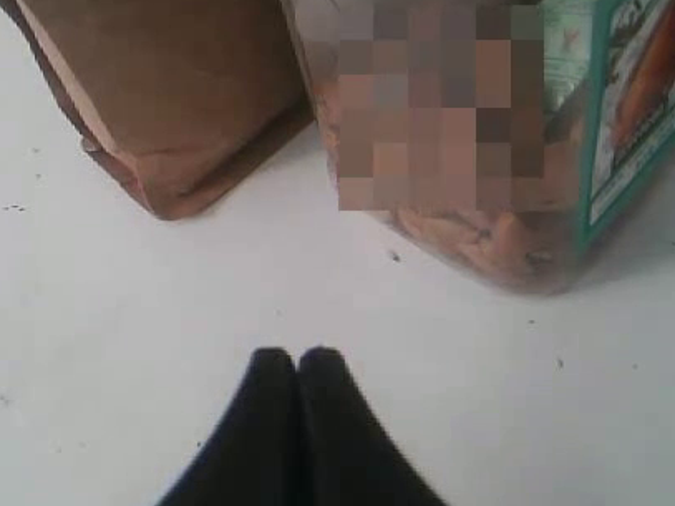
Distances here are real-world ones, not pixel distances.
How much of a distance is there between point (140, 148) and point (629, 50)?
0.152 meters

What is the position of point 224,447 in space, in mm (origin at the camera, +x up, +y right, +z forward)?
(-21, -12, 89)

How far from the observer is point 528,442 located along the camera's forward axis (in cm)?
22.3

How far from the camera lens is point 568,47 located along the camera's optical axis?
168 mm

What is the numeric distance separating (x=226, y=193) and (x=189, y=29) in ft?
0.225

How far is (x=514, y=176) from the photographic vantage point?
20.0 centimetres

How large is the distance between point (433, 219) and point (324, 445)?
0.505 ft

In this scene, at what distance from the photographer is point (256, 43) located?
0.267m

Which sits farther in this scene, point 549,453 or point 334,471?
point 549,453

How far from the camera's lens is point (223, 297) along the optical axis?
0.874 feet

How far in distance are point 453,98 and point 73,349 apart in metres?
0.152

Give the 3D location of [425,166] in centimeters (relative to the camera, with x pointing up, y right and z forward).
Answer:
(2.3, 2.3, 21.3)

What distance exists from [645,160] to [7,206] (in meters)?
0.226

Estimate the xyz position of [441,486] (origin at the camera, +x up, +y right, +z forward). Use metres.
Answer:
(-0.060, 0.027, 0.220)

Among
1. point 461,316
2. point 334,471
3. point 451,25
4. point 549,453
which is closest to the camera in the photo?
point 334,471

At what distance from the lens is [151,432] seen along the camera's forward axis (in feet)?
0.798

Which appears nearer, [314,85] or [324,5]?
[324,5]

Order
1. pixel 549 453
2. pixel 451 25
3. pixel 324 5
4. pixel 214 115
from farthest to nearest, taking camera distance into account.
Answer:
pixel 214 115, pixel 549 453, pixel 324 5, pixel 451 25

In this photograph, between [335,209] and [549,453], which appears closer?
[549,453]

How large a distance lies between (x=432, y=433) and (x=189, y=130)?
4.94 inches

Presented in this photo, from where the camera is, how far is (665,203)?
258 millimetres

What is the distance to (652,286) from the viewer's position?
9.54 inches

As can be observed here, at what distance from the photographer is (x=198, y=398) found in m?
0.247
